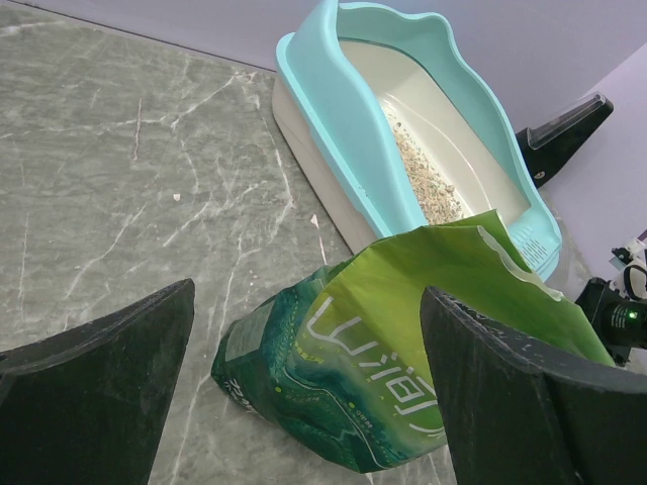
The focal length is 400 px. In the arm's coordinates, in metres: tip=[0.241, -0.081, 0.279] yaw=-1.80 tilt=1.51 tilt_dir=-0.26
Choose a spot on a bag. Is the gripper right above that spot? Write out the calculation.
Bag: at (327, 359)
Spot straight below the gripper: (184, 423)
Error right in the picture ≈ 0.061 m
Error up in the picture ≈ 0.018 m
Picture right, in the arm's axes = (cos(yaw), sin(yaw)) = (cos(-1.80), sin(-1.80)) = (-0.227, -0.974)
Picture up, in the arm's axes = (-sin(yaw), cos(yaw)) = (0.974, -0.227)
Move = error right × picture right + error up × picture up = 0.061 × (-0.227, -0.974) + 0.018 × (0.974, -0.227) = (0.004, -0.064) m
Goal = tip + move = (0.241, -0.081) + (0.004, -0.064) = (0.245, -0.145) m
Distance to move = √(0.004² + (-0.064)²) = 0.064 m
Lined up (within 0.02 m)? 0.064 ≥ 0.02, so no
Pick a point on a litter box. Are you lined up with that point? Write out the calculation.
Litter box: at (347, 80)
Spot straight below the gripper: (184, 423)
Error right in the picture ≈ 0.082 m
Error up in the picture ≈ 0.347 m
Picture right, in the arm's axes = (cos(yaw), sin(yaw)) = (cos(-1.80), sin(-1.80)) = (-0.227, -0.974)
Picture up, in the arm's axes = (-sin(yaw), cos(yaw)) = (0.974, -0.227)
Move = error right × picture right + error up × picture up = 0.082 × (-0.227, -0.974) + 0.347 × (0.974, -0.227) = (0.319, -0.159) m
Goal = tip + move = (0.241, -0.081) + (0.319, -0.159) = (0.560, -0.240) m
Distance to move = √(0.319² + (-0.159)²) = 0.356 m
Lined up (within 0.02 m)? 0.356 ≥ 0.02, so no
